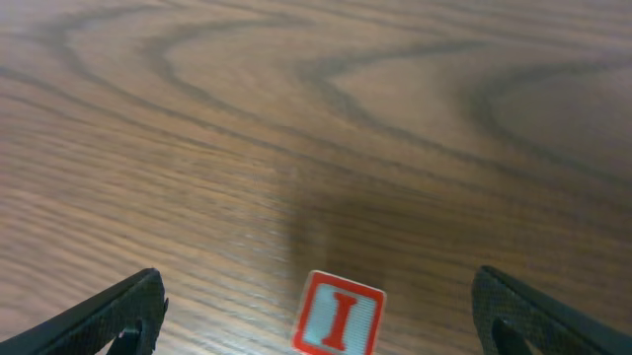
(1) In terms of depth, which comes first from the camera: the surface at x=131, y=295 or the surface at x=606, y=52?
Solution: It's the surface at x=131, y=295.
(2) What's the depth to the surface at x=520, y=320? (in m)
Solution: The camera is 0.070 m from the surface at x=520, y=320.
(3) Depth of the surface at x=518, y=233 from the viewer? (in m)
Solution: About 0.149 m from the camera.
